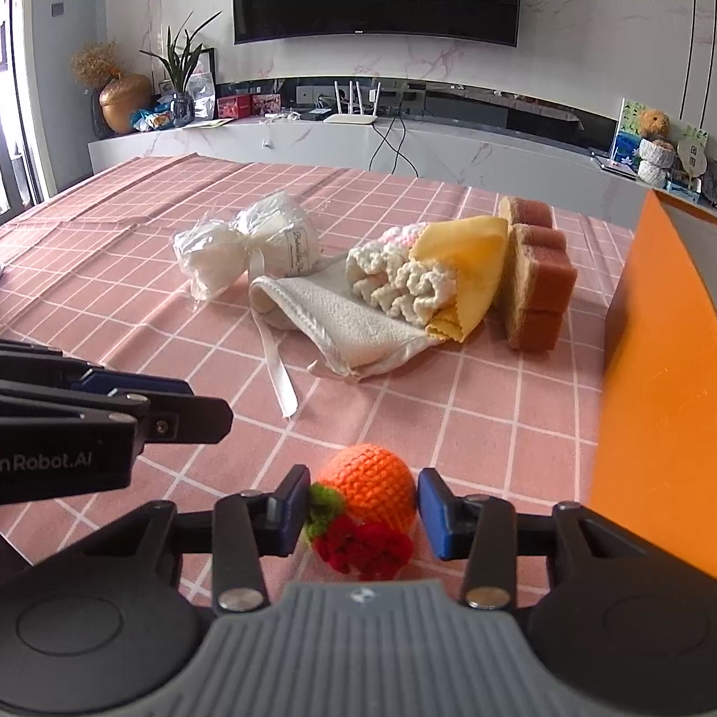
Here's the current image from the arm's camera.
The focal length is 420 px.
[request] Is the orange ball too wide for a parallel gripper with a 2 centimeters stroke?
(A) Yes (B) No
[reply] A
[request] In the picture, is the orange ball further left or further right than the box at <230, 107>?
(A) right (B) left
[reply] A
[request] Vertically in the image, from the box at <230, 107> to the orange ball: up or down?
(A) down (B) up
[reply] A
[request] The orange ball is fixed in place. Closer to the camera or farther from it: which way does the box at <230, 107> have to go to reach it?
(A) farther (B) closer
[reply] B
